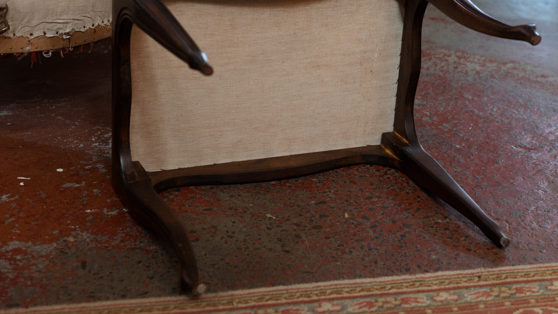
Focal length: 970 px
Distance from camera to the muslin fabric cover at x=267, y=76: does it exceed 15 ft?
no

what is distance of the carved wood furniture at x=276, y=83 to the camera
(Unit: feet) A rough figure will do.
6 ft

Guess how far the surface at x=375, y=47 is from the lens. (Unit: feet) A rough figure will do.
6 ft

